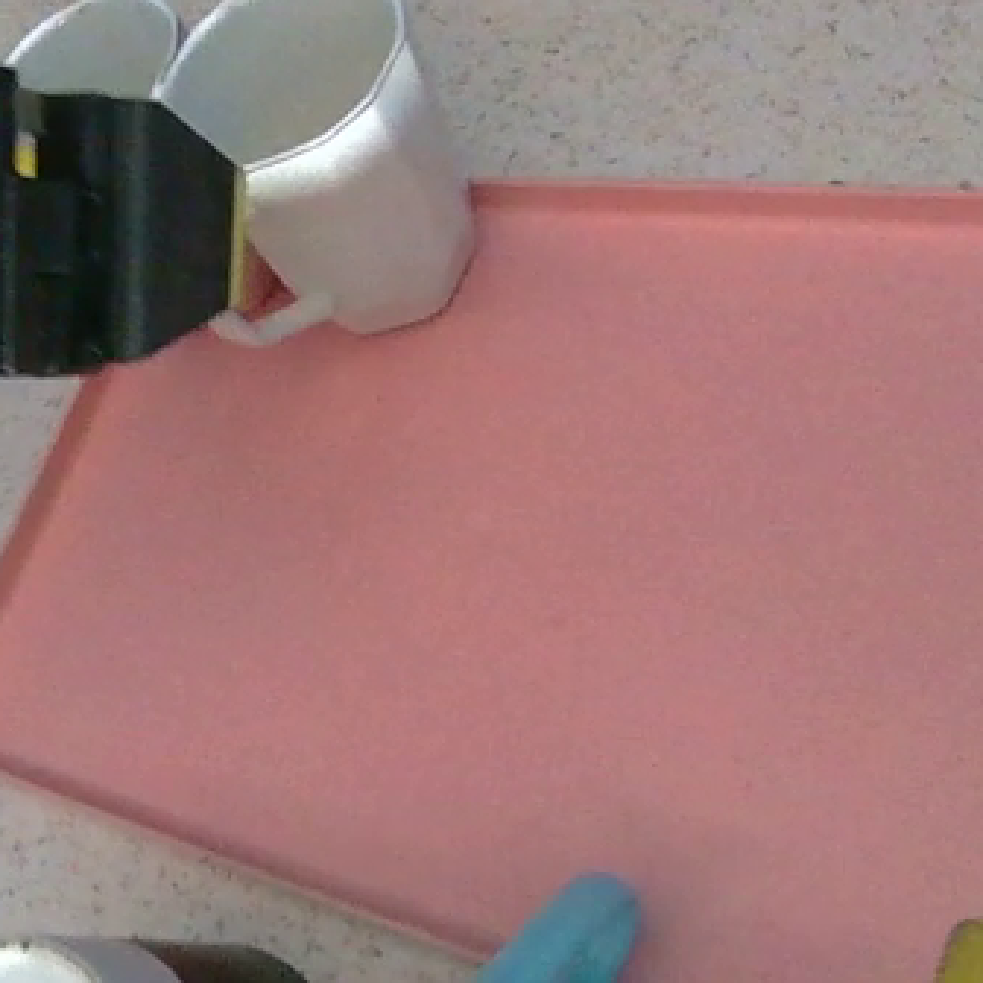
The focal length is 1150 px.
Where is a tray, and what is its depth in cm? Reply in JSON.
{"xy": [718, 566], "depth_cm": 34.8}
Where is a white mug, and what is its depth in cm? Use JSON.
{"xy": [112, 45], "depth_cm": 40.8}
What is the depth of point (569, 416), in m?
0.390
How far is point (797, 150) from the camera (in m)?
0.402
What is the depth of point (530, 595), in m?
0.369
